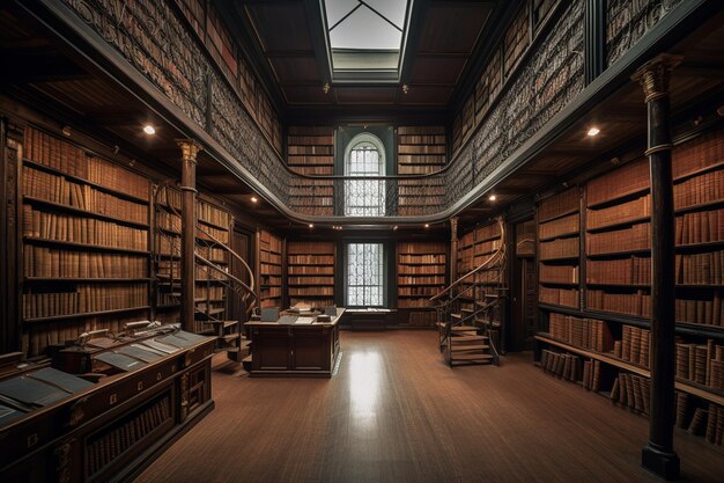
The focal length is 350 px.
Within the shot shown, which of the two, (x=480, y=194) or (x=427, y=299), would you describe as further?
(x=427, y=299)

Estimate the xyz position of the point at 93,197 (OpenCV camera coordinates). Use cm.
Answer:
(-262, -43, 346)

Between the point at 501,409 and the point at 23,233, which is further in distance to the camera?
the point at 501,409

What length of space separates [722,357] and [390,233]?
7086mm

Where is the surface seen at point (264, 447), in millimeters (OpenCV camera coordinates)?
(-748, 1576, 2713)

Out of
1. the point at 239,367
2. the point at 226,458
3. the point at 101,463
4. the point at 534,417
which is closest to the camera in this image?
the point at 101,463

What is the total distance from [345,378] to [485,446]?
2.21 m

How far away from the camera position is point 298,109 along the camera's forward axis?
9.57 metres

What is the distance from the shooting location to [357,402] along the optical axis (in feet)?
12.1

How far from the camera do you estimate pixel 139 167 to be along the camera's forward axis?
412 centimetres

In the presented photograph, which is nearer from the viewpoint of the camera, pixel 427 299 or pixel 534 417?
pixel 534 417

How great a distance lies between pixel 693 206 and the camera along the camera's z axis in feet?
9.88

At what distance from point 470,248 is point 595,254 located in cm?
436

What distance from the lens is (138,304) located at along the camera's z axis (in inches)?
157

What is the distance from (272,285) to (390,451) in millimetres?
6291

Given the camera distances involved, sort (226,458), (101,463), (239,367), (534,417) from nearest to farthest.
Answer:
(101,463), (226,458), (534,417), (239,367)

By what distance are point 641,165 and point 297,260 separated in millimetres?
7551

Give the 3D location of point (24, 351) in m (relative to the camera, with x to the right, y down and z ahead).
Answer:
(-2.61, 0.85, 2.75)

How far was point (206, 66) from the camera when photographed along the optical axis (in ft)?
14.5

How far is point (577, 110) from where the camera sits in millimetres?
3014

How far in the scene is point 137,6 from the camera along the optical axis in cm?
297

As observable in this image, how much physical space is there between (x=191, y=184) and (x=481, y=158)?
4.78 m

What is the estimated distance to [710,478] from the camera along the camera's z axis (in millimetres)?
2289
